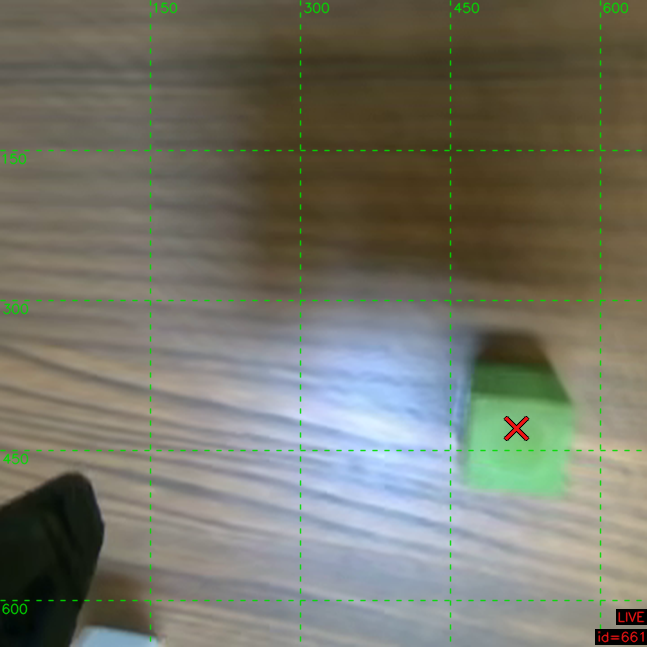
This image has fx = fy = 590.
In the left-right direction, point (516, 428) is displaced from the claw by 1.3 in to the right.
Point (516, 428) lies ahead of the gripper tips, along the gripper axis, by 2.0 in.
